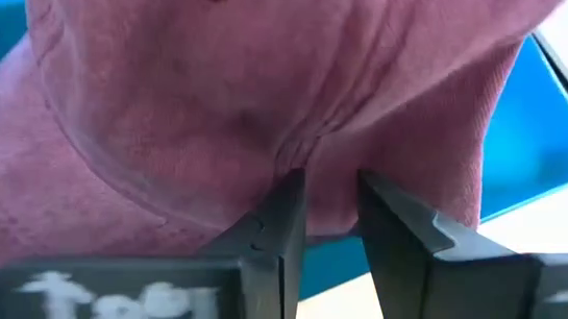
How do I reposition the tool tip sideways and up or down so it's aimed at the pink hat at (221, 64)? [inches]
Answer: left: 1.2 in, up: 1.6 in
